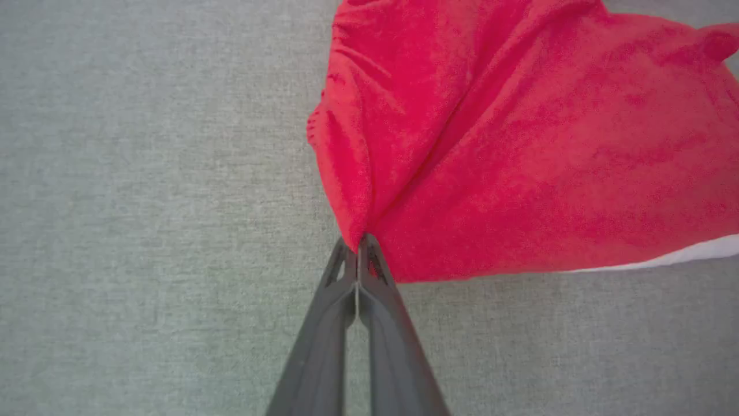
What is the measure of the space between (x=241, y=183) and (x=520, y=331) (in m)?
0.141

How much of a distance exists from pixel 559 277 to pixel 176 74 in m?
0.212

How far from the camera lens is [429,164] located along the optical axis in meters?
0.128

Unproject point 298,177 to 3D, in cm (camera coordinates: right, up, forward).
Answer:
(-3.1, 1.1, 12.9)

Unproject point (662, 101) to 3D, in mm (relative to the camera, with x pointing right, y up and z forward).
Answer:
(164, 56, 147)

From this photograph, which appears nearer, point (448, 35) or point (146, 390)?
point (146, 390)

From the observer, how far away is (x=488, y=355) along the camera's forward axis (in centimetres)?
12.2

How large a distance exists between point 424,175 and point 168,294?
0.392ft

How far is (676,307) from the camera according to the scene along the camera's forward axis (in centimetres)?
13.3

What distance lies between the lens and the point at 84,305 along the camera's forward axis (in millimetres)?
113

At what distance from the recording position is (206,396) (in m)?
0.111

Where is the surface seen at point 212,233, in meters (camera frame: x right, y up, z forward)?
(-0.066, -0.014, 0.121)

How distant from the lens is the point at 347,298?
7.4cm

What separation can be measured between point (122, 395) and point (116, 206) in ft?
0.256

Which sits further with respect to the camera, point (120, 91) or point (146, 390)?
point (120, 91)

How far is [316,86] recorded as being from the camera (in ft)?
0.466

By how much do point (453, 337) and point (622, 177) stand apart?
11.4 cm

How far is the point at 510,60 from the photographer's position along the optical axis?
14.0 cm

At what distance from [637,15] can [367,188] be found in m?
0.201

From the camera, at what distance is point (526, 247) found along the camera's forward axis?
12.7 centimetres
